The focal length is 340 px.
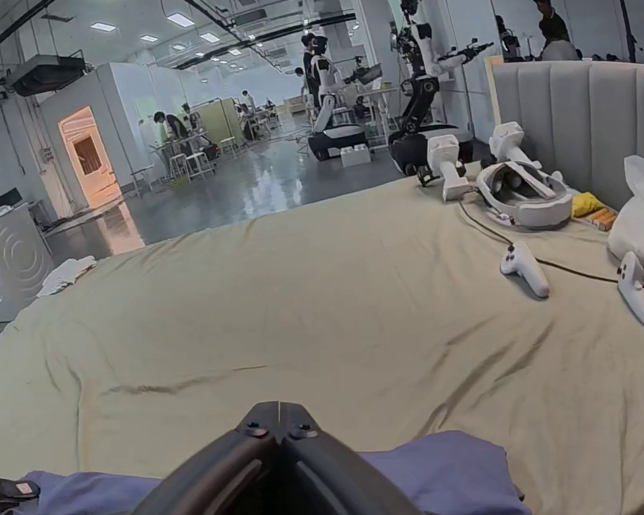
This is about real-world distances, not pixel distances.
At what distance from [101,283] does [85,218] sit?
5920 mm

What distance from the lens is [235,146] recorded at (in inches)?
260.81

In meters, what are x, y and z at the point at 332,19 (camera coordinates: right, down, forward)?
(0.372, -5.259, 6.318)

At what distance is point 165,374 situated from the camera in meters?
0.525

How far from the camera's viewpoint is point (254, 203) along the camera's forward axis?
329.5 centimetres

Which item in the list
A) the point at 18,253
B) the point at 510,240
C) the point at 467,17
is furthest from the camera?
the point at 467,17

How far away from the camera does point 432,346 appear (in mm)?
473

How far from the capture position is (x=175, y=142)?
6.014 m

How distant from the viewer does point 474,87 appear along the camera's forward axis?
2.907 meters

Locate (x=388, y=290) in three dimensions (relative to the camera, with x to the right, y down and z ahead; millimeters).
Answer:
(124, 61, 622)

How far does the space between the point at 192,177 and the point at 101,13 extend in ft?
14.876

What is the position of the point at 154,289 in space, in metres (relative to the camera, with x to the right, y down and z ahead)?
(-0.458, 0.089, 0.849)

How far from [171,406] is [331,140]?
12.703ft

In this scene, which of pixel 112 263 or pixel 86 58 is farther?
pixel 86 58

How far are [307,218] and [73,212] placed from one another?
7.633 metres

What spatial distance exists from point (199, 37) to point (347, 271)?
8014mm

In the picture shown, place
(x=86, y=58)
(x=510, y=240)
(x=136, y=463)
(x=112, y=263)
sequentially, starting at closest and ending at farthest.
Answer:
1. (x=136, y=463)
2. (x=510, y=240)
3. (x=112, y=263)
4. (x=86, y=58)

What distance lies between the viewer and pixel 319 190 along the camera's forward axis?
3.130m

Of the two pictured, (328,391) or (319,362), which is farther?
(319,362)

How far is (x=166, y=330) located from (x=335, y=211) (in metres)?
0.635

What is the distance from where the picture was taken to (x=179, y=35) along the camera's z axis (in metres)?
6.103

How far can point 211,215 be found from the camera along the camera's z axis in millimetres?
3329

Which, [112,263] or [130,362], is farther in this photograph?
[112,263]
